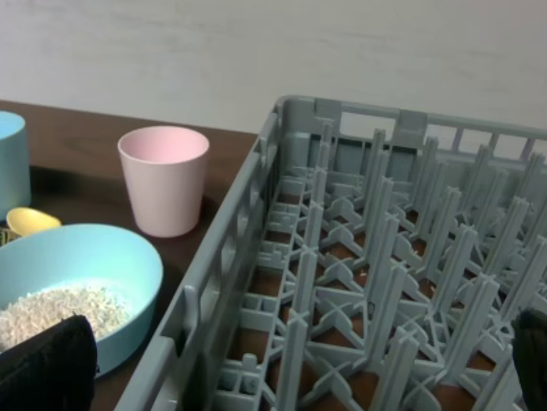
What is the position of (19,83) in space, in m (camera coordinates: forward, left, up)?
(0.646, 0.379, 0.182)

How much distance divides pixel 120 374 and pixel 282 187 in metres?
0.264

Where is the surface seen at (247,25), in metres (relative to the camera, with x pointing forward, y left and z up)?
(0.554, 0.034, 0.236)

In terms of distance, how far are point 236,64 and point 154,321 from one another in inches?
15.28

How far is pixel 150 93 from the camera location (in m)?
0.624

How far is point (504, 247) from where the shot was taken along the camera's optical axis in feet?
1.141

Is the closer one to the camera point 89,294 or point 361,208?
point 89,294

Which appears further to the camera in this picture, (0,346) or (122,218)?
(122,218)

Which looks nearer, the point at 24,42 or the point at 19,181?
the point at 19,181

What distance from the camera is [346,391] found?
256 mm

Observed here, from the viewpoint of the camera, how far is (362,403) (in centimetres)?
26.7

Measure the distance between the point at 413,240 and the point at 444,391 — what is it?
165mm

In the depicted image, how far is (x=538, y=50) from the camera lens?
1.686 feet

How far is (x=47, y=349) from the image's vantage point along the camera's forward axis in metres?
0.082

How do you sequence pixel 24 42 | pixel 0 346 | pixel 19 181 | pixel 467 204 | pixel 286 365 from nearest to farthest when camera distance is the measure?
pixel 286 365, pixel 0 346, pixel 19 181, pixel 467 204, pixel 24 42

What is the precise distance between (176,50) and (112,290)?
0.383 metres

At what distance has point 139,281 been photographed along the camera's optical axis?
313mm

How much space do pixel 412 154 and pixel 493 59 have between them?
0.602 feet

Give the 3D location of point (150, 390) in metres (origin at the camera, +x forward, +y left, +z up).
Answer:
(0.164, 0.046, -0.070)

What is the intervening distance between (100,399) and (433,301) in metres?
0.239

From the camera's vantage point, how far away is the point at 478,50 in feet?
1.723

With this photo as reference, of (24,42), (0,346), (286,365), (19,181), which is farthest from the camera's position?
(24,42)

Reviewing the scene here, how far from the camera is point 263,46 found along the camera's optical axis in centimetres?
56.5
